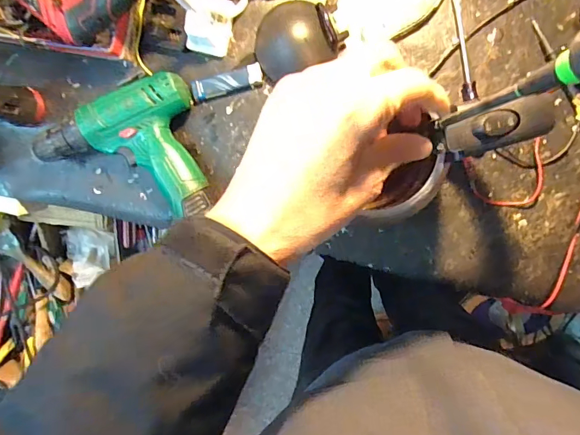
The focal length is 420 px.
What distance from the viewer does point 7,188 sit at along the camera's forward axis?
0.55 meters

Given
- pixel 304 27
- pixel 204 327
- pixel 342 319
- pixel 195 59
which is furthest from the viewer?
pixel 342 319

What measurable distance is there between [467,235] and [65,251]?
2.033 ft

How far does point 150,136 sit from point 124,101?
0.144 ft

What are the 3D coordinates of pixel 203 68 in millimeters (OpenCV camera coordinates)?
(-99, -174, 496)

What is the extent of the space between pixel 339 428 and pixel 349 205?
15.5cm

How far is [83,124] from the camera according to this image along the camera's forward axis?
0.47m

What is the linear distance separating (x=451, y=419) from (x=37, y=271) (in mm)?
667

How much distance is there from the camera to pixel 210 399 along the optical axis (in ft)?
0.67

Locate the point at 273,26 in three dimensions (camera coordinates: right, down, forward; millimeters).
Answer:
(-18, -210, 465)

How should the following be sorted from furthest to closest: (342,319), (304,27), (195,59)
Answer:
1. (342,319)
2. (195,59)
3. (304,27)

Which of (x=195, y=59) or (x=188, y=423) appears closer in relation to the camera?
(x=188, y=423)

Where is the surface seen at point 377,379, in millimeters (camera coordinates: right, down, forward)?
(75, 138, 360)

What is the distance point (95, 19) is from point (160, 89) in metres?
0.09

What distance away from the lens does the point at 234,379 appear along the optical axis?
223mm

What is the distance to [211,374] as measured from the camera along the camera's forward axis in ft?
0.65

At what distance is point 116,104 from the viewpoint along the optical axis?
0.47 metres

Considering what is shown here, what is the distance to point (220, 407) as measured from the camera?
221 millimetres

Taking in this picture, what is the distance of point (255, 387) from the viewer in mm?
1293

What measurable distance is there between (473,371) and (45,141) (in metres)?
0.50

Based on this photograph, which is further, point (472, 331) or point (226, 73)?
point (472, 331)

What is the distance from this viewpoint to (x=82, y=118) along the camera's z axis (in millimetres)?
471

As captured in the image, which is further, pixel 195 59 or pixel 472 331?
pixel 472 331
